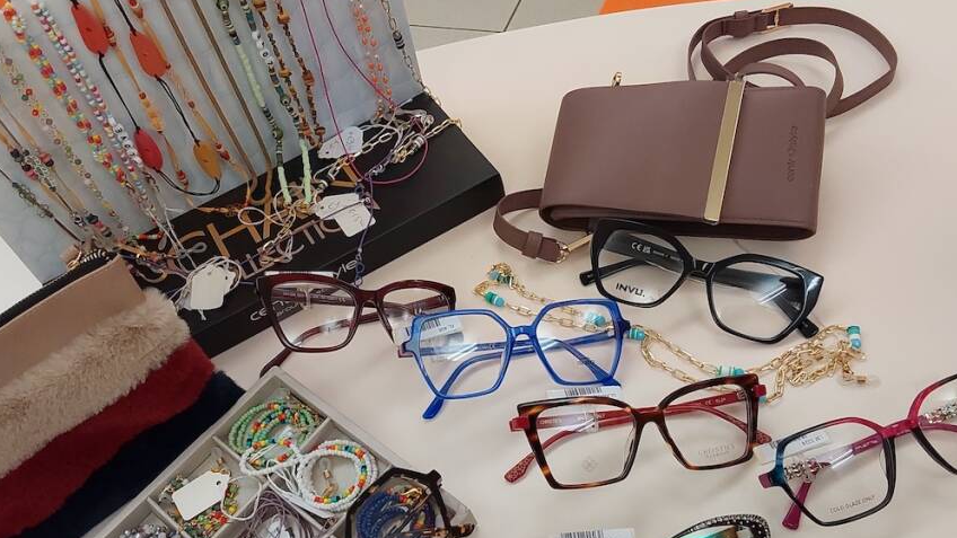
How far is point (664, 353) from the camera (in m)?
0.58
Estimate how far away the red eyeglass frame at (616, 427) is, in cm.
54.2
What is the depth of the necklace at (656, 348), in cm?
58.4
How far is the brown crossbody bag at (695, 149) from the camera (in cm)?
67.4
